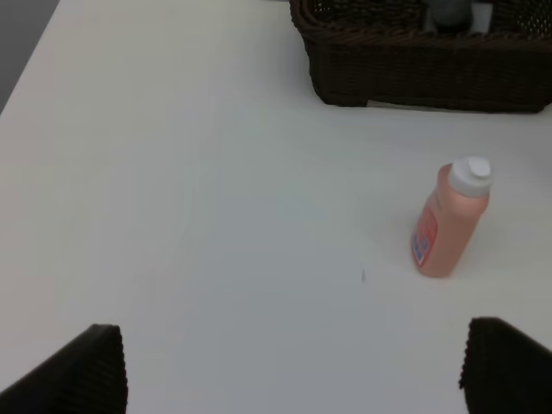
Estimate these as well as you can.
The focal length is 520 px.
In terms of width, is the pink bottle near (454, 207) larger than 1.6 cm?

Yep.

From the viewpoint of the camera, is the dark brown basket near (371, 51) to the right or left of the pink bottle near (454, 207)?

Left.

Image question: is the dark brown basket near (371, 51) up or down from the pink bottle near (454, 207)?

Up.

